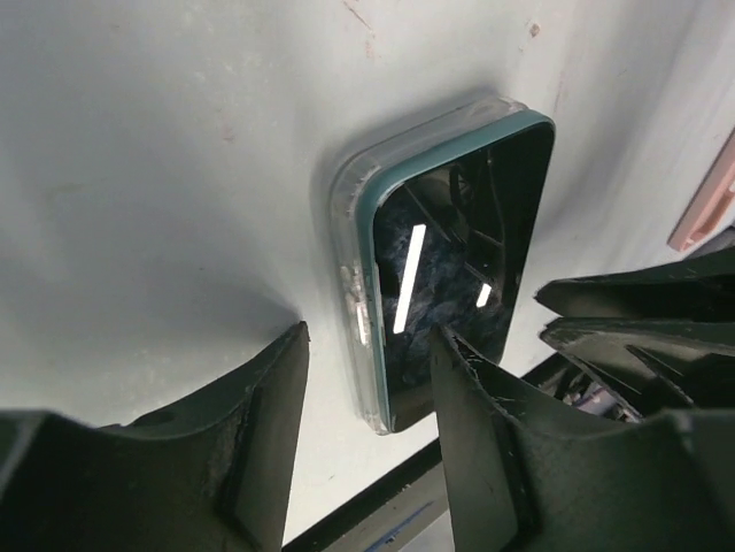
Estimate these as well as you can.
> Could you figure out which of the spot at [633, 67] and the spot at [245, 124] is farther away? Reply in plain English.
The farther one is the spot at [633, 67].
> Could you figure out which of the spot at [387, 349] and the spot at [534, 320] is farther away? Reply in plain English.
The farther one is the spot at [534, 320].
> Could you figure out which of the spot at [710, 329] and the spot at [394, 227] is farther away? Reply in plain English.
The farther one is the spot at [710, 329].
> How far is the spot at [351, 234] from me, looking through this camera? Reply in plain English.
124 mm, roughly.
> Please compute the straight-line distance between the spot at [394, 227] and the spot at [387, 349]. Reply in plain English.
Estimated: 52 mm.
